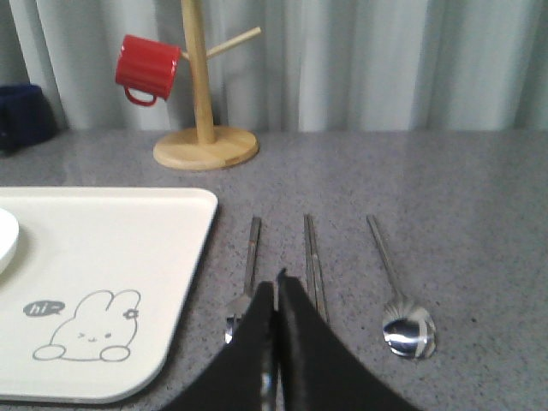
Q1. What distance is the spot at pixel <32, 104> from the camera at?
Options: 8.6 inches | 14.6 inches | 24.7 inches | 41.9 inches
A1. 24.7 inches

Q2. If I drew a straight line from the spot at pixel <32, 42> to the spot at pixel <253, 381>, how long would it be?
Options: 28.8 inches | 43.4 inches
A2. 28.8 inches

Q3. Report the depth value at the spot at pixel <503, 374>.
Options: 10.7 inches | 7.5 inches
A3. 10.7 inches

